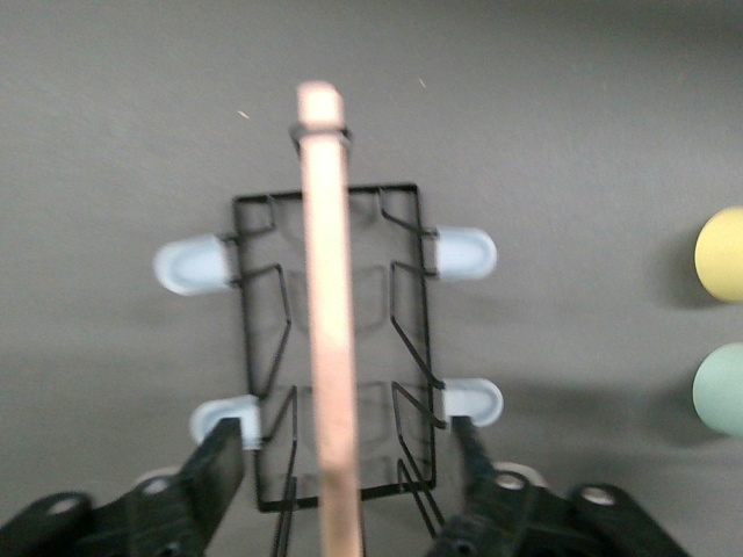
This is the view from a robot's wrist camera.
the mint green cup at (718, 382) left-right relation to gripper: right
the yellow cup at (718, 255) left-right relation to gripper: right
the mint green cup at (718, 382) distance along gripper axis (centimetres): 18
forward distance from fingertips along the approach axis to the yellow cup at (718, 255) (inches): 7
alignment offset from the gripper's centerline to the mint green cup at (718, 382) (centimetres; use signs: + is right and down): 28, 3
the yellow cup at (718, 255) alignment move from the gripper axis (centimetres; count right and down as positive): 27, -7
